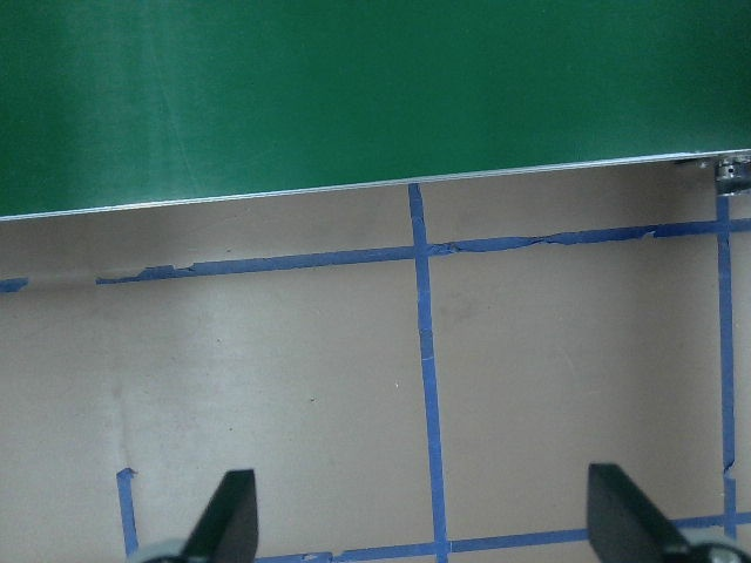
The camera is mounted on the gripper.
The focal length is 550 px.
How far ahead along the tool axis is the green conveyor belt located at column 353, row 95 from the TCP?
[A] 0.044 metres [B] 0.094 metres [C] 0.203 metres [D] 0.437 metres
[C]
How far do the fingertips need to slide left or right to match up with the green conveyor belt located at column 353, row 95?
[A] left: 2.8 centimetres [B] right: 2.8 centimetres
[A]
